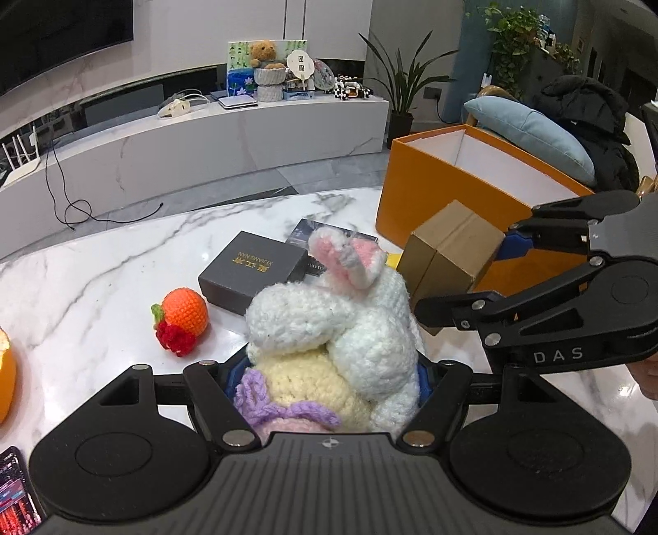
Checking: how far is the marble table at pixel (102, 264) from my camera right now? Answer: 29.0cm
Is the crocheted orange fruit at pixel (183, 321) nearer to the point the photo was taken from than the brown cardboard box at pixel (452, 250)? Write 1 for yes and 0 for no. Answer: 0
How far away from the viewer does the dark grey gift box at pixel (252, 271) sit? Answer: 25.4cm
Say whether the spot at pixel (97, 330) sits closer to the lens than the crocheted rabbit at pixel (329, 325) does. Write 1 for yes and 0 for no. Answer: 0
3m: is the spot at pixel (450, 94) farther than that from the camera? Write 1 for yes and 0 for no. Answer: 0
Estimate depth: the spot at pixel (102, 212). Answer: 100.6cm
